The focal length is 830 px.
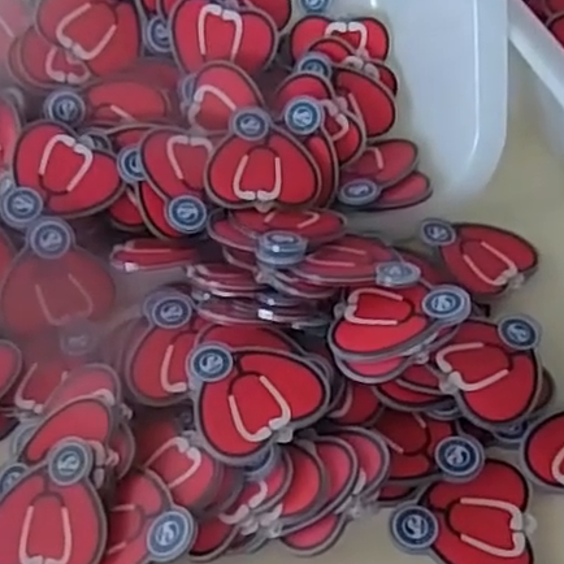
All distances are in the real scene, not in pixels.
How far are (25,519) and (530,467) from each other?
19.2cm

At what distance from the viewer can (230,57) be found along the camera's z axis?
409mm

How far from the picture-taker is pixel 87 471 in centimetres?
30.9

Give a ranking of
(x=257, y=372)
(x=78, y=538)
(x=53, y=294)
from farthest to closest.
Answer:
(x=53, y=294), (x=257, y=372), (x=78, y=538)

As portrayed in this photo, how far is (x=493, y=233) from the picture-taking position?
0.393 m

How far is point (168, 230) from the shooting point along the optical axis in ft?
1.214

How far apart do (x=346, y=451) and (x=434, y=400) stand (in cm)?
4.2

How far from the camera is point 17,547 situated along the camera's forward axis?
301mm

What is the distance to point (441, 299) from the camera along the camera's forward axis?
0.337m

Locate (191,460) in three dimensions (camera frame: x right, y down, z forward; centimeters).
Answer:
(-3.4, 6.8, 31.3)

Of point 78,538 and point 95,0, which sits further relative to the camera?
point 95,0

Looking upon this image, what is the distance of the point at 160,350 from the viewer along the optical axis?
0.342 meters

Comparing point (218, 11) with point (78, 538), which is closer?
point (78, 538)

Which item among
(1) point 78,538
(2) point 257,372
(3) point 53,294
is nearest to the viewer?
(1) point 78,538

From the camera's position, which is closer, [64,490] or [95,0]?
[64,490]

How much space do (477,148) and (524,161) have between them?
0.043 meters

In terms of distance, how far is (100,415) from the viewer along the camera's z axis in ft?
1.065

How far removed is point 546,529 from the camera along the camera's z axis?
303 millimetres

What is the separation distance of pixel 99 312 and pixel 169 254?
4.4 centimetres

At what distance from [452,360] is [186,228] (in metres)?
0.130

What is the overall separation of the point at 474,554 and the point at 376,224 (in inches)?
6.18

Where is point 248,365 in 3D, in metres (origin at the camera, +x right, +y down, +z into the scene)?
(-0.013, 0.033, 0.328)

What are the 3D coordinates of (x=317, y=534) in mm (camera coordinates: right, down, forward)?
(13, 92, 298)
